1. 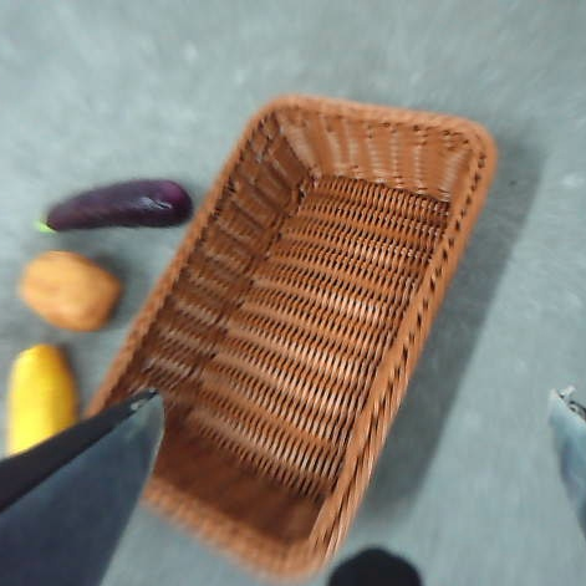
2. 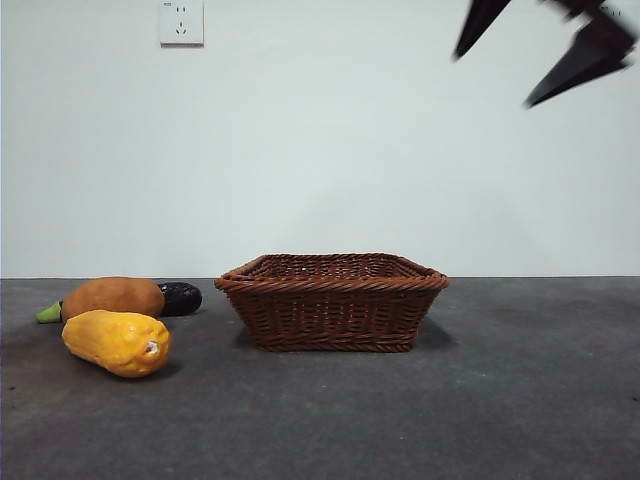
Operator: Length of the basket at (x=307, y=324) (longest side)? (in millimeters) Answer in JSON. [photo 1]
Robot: {"result_mm": 288}
